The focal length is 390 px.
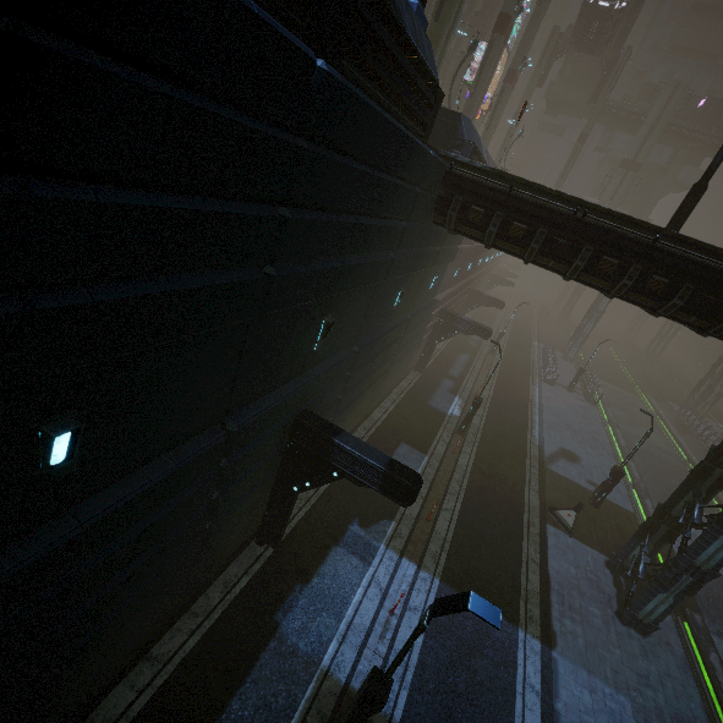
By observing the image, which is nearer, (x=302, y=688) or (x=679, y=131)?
(x=302, y=688)

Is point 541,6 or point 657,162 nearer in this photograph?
point 541,6

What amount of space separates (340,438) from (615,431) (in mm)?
30846

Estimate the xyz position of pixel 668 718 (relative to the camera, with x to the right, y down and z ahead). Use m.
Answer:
(9.18, 10.69, 11.65)

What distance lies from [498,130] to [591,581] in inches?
3041

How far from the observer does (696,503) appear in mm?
13428

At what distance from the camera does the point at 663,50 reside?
51.9m

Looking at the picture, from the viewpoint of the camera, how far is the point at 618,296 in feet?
38.6

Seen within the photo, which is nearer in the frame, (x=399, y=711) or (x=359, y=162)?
(x=359, y=162)

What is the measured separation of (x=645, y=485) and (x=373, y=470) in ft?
87.2

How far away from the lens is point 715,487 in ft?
46.4

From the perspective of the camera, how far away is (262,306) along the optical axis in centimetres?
644

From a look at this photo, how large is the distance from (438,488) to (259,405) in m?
11.6

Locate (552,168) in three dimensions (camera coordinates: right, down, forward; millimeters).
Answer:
(30705, -31093, 63109)

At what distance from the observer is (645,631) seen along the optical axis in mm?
13962

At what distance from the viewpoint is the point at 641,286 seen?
36.4 ft

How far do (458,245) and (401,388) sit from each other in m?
9.25

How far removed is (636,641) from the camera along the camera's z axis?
1373 cm

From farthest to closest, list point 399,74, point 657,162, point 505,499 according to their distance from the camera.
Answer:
point 657,162 → point 505,499 → point 399,74

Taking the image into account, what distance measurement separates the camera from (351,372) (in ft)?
43.7

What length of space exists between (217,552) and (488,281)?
4961 cm

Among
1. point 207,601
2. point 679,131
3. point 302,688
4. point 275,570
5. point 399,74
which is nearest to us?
point 399,74

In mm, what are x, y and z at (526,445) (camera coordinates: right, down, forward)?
(10023, 5129, 23726)
